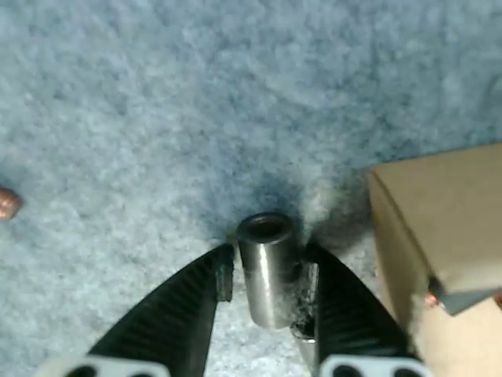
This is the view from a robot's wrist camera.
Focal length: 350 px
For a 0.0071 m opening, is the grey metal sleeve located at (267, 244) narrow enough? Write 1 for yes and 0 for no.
0
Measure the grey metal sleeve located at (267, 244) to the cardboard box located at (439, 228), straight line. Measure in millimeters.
Roughly 42 mm in a straight line.
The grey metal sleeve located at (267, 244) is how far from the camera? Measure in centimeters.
Roughly 9.5 cm.
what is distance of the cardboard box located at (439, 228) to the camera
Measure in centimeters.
Around 7.1 cm.
